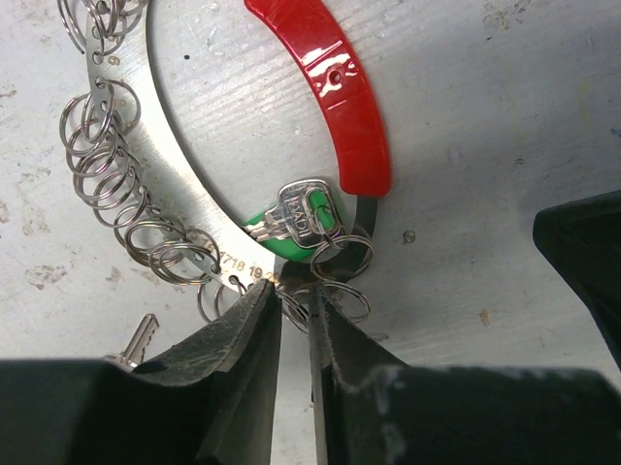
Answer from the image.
Of point column 56, row 145 and point column 388, row 77, the one with the larger depth is point column 56, row 145.
A string stretched from point column 388, row 77 to point column 544, row 294 would measure 9.5 centimetres.
Between point column 544, row 294 and point column 249, row 423, the object deeper in the scene is point column 544, row 294.
